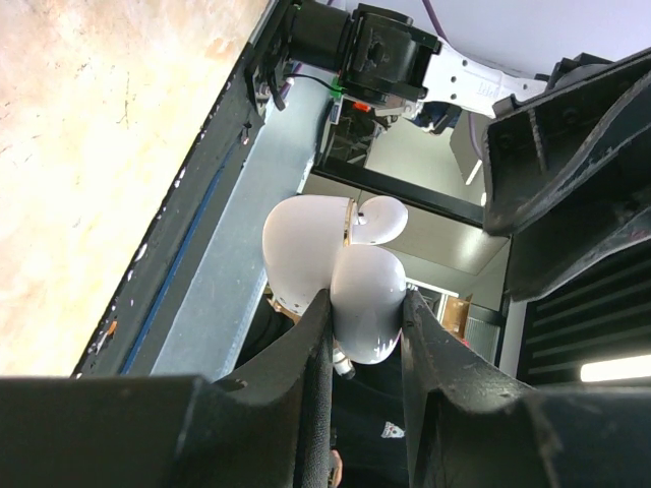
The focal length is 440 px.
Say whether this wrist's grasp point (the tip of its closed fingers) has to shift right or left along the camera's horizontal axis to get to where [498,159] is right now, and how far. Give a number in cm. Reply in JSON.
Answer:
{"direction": "right", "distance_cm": 6.5}

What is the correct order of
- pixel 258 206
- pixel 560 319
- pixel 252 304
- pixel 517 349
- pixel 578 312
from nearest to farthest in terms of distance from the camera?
pixel 258 206 → pixel 252 304 → pixel 578 312 → pixel 560 319 → pixel 517 349

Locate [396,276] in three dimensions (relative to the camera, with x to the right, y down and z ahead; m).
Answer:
(0.020, 0.009, 0.124)

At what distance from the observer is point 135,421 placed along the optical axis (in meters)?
0.034

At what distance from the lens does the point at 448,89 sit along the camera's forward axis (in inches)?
18.21

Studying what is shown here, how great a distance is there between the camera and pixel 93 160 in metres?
0.239

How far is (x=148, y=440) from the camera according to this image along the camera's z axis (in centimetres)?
3.3

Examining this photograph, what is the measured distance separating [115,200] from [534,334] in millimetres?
4455

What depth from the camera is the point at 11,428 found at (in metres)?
0.034

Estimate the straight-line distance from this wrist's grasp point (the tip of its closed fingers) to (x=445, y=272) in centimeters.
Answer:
469.8

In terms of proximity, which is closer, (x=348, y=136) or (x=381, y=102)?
(x=381, y=102)

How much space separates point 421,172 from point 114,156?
5.203m

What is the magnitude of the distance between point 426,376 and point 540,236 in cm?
12.6

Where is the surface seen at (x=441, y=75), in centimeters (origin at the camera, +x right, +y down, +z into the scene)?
(12.3, -17.7, 45.1)

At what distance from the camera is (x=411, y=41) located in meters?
0.421

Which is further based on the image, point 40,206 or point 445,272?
point 445,272

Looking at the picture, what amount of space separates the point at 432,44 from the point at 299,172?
48.7 centimetres

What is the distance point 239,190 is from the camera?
51.2 cm

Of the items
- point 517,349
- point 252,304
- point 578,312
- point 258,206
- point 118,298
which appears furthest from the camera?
point 517,349

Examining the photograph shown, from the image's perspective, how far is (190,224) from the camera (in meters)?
0.402

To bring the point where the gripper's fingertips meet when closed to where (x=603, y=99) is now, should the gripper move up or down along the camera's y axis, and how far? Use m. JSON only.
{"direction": "up", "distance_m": 0.083}

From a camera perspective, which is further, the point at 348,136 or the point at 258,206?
the point at 348,136

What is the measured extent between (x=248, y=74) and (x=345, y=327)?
0.345 metres

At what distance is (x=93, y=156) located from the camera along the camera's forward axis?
238 millimetres

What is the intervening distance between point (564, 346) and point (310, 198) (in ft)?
13.652

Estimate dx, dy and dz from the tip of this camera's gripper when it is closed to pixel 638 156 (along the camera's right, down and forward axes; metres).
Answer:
(0.124, -0.059, 0.033)

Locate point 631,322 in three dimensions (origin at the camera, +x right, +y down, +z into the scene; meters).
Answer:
(2.200, 0.569, 2.939)
